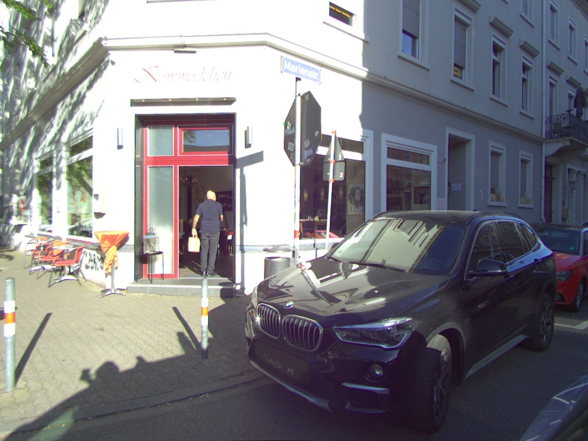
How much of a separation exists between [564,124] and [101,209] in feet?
64.6

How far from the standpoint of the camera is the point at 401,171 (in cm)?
1214

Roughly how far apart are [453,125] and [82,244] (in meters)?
10.5

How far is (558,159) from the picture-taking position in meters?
17.0

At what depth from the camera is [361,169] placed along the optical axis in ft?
29.0

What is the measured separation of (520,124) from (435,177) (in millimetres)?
5655

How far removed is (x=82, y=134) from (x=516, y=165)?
14490mm

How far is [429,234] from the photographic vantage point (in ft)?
18.8

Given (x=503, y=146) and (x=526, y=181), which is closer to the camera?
(x=503, y=146)

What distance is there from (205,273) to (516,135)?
12.8 metres

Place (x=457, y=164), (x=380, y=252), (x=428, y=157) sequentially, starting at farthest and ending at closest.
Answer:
(x=457, y=164), (x=428, y=157), (x=380, y=252)

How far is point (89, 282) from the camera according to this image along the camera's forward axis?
7158 mm

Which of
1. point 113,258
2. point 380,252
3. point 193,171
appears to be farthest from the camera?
point 193,171

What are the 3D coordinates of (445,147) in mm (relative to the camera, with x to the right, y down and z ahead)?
(5120, -2371, 12692)

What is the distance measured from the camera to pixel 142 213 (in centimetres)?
696

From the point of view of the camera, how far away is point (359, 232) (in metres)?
4.52

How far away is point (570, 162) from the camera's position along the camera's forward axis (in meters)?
18.0

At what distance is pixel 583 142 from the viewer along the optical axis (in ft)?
54.4

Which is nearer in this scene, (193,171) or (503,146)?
(503,146)

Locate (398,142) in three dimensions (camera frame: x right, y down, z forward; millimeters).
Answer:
(2613, -1890, 9350)

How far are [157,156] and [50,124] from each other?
5.41 meters

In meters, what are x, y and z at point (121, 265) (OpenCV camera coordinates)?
(-3.28, 0.82, 6.76)

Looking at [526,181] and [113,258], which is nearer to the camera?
[113,258]
